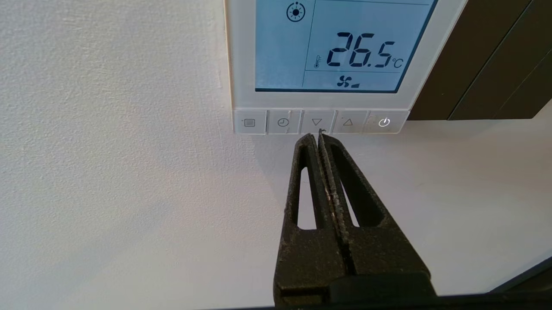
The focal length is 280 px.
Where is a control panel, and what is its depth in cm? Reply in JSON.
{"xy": [241, 64], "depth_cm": 10.4}
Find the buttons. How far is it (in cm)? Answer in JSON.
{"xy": [319, 122], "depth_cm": 12.8}
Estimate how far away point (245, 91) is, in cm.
11.3
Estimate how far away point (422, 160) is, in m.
0.190
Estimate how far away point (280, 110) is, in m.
0.121
